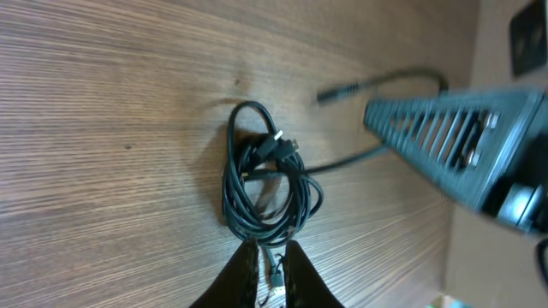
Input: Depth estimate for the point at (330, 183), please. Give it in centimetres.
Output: Approx. 38 centimetres
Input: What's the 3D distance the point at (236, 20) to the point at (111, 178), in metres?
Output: Approx. 0.18 metres
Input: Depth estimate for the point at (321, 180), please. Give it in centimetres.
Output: Approx. 36 centimetres
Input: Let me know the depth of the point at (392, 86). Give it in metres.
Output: Approx. 0.45 metres
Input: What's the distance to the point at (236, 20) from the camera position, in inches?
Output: Approx. 10 inches
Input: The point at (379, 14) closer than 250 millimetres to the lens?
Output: No
